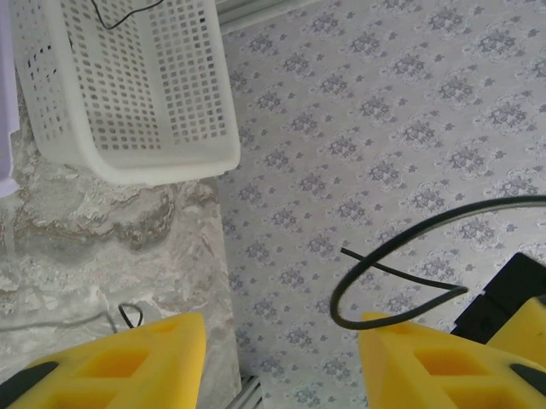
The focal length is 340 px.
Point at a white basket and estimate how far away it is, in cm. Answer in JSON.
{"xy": [130, 102], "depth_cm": 42.9}
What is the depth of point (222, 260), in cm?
60.1
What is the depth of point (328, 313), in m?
0.62
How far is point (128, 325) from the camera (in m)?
0.39
